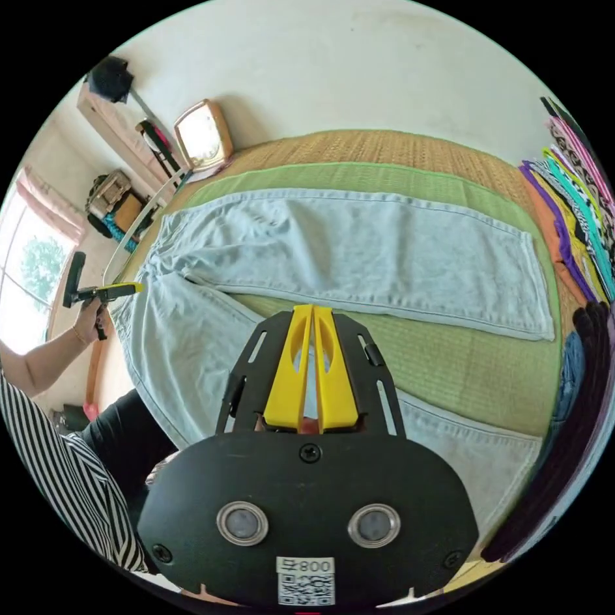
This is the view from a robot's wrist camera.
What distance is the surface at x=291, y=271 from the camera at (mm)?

226 millimeters

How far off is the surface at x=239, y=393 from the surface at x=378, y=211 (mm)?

263 millimeters

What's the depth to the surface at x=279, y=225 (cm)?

26 centimeters

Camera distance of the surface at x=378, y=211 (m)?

0.22 meters

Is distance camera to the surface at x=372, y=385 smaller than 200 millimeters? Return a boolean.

true

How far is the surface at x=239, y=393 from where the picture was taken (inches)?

3 inches

